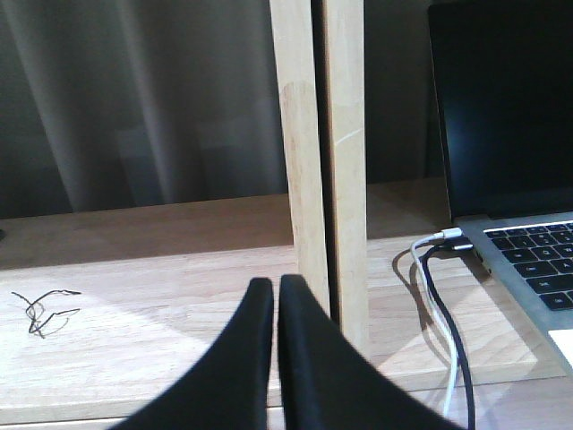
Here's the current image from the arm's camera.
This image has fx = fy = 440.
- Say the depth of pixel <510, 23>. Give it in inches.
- ~17.4 in
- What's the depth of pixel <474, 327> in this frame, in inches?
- ~13.0 in
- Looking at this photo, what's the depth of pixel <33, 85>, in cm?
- ~58.2 cm
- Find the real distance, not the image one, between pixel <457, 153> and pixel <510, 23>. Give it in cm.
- ~13.8 cm
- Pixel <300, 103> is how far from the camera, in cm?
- ~21.7 cm
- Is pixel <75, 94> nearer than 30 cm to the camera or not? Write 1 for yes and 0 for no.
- 0
